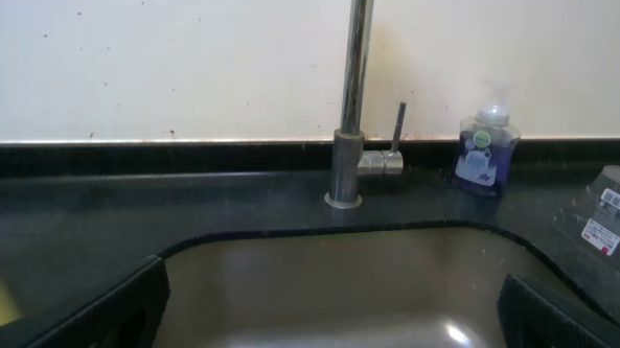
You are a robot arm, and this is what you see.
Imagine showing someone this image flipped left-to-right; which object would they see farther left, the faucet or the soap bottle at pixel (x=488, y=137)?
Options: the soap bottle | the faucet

the soap bottle

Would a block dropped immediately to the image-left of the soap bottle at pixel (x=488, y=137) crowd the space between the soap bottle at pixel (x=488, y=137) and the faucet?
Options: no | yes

yes

